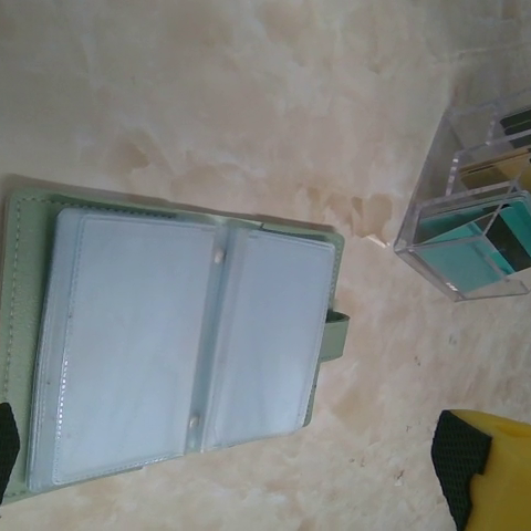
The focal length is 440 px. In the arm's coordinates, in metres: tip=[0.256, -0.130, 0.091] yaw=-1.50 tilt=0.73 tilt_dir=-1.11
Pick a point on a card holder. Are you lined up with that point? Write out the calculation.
Card holder: pixel (168, 343)
Where the gripper would land if lowered vertically: (92, 337)
Offset right in the picture ≈ 0.030 m
Offset up in the picture ≈ -0.008 m
Picture right, in the arm's axes = (cos(yaw), sin(yaw)) = (cos(-1.50), sin(-1.50)) = (0.071, -0.997)
Picture up, in the arm's axes = (-sin(yaw), cos(yaw)) = (0.997, 0.071)
Move = offset right · picture right + offset up · picture up = 0.030 · (0.071, -0.997) + (-0.008) · (0.997, 0.071) = (-0.006, -0.030) m
Target = tip + move = (0.256, -0.130) + (-0.006, -0.030) = (0.250, -0.160) m
Length of the move = √((-0.006)² + (-0.030)²) = 0.031 m
Lined up (within 0.02 m)? 0.031 ≥ 0.02, so no
